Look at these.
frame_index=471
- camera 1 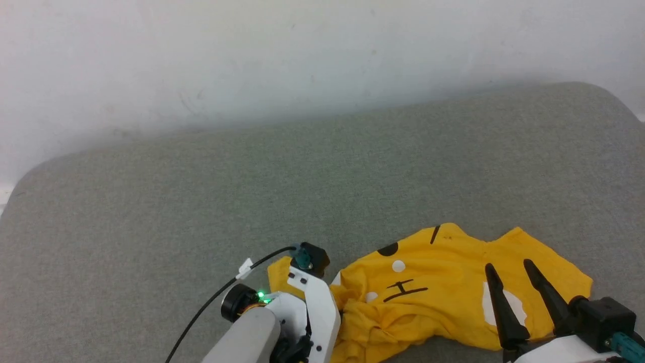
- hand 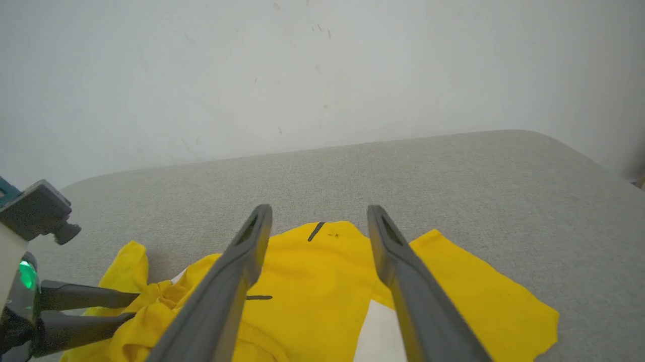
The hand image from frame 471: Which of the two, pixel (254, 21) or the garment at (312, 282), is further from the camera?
pixel (254, 21)
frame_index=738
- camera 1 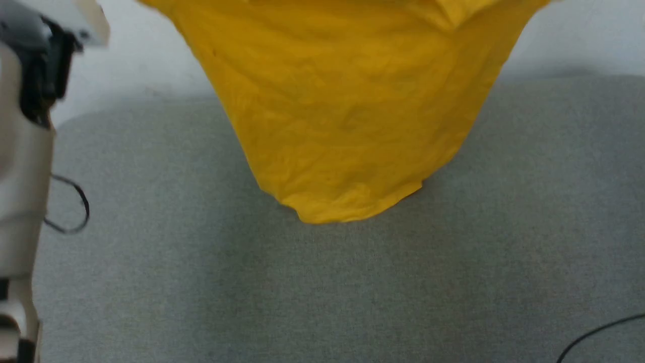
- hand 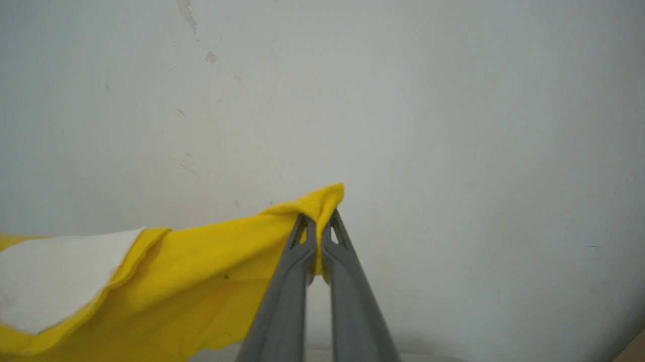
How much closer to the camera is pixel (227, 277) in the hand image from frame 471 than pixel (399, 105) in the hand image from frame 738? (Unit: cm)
32.8 centimeters
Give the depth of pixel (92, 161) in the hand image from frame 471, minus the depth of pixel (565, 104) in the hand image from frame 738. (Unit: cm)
31.6 centimeters
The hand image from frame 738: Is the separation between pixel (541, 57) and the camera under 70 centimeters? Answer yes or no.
yes
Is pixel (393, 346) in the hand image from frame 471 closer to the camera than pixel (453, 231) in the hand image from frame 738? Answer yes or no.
yes
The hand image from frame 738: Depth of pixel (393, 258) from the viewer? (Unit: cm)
51.0 centimeters
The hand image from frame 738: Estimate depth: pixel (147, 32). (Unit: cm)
36.5 centimeters
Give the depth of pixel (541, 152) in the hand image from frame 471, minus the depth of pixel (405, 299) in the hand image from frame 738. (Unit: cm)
-14.3 centimeters
